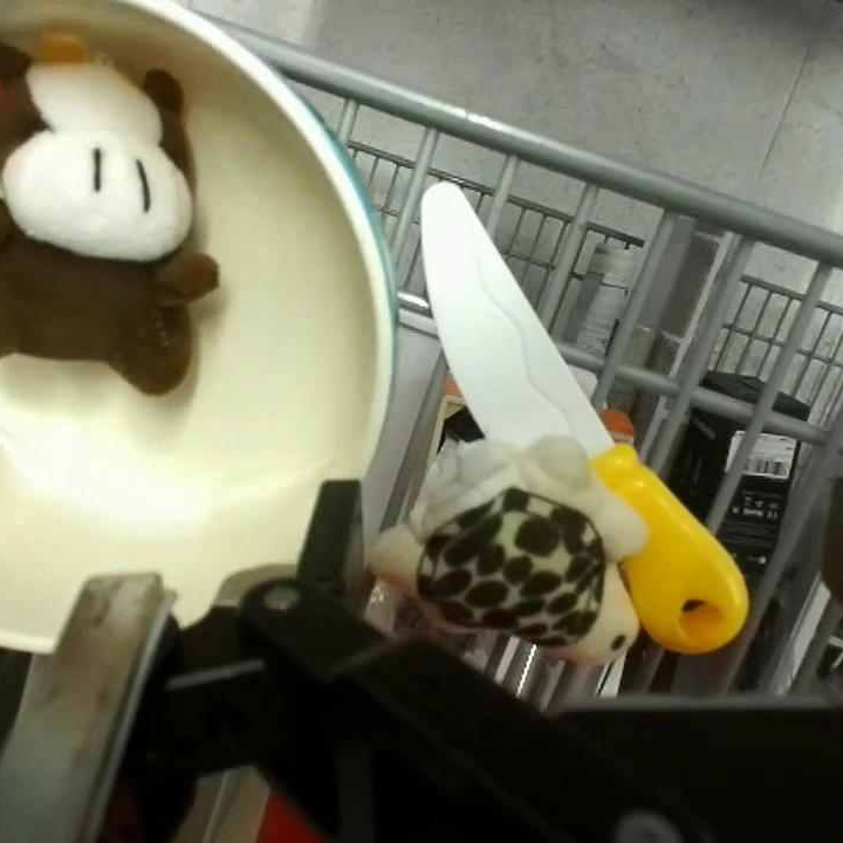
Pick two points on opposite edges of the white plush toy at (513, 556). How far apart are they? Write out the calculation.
Real span ≈ 4.7 cm
Edges: (494, 629), (545, 439)
Apparent span = sqrt((545 - 494)^2 + (629 - 439)^2) = 197 px
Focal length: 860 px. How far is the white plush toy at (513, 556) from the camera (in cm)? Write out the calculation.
Distance = focal length * real span / apparent span = 860 * 4.7 / 197 = 20.5 cm
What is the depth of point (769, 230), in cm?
20.1
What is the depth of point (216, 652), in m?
0.112
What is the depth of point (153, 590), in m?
0.113
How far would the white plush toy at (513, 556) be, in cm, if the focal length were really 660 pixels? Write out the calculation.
Distance = focal length * real span / apparent span = 660 * 4.7 / 197 = 15.7 cm
